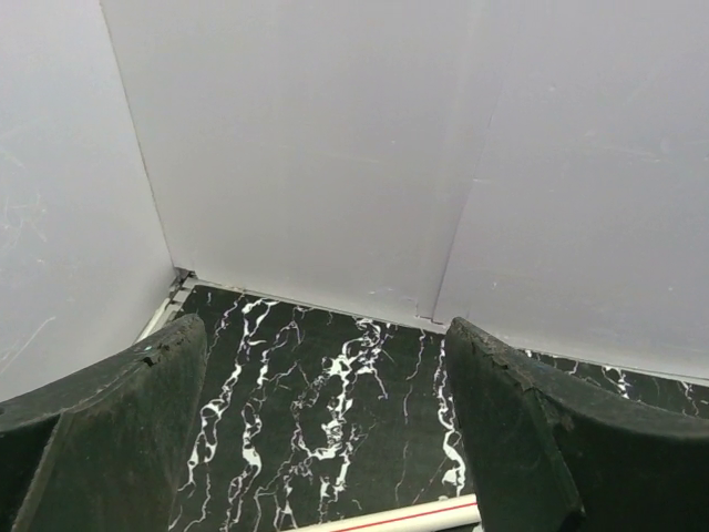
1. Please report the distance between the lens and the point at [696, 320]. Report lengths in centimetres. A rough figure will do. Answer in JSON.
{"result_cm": 59}
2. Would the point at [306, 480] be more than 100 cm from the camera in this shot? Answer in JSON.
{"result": false}
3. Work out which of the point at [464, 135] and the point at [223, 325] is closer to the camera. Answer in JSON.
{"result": "point at [464, 135]"}
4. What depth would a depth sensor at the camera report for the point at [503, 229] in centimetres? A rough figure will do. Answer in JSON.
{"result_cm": 56}
